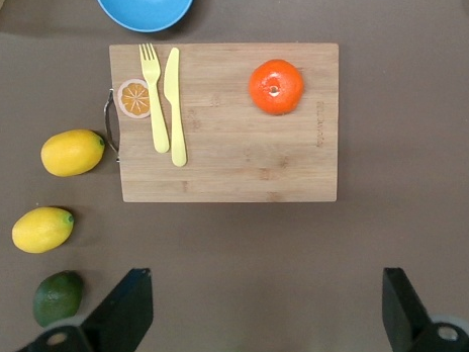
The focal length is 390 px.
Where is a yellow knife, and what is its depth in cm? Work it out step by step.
Location: (172, 73)
Opposite edges: (169, 53), (178, 166)
Apparent span = √((178 - 169)² + (166 - 53)²) = 113 px
Physical span ≈ 16.6 cm
Distance from the camera = focal length × physical span / apparent span = 390 × 16.6 / 113 = 57.3 cm
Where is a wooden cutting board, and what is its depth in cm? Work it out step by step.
Location: (251, 155)
Opposite edges: (119, 122), (337, 122)
Apparent span = 337 - 119 = 218 px
Physical span ≈ 32.1 cm
Distance from the camera = focal length × physical span / apparent span = 390 × 32.1 / 218 = 57.4 cm
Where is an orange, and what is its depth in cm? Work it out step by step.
Location: (275, 81)
Opposite edges: (257, 67), (297, 107)
Apparent span = √((297 - 257)² + (107 - 67)²) = 57 px
Physical span ≈ 7.4 cm
Distance from the camera = focal length × physical span / apparent span = 390 × 7.4 / 57 = 50.6 cm
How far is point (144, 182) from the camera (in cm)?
59.3
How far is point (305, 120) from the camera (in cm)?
57.7
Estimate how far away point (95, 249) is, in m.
0.625
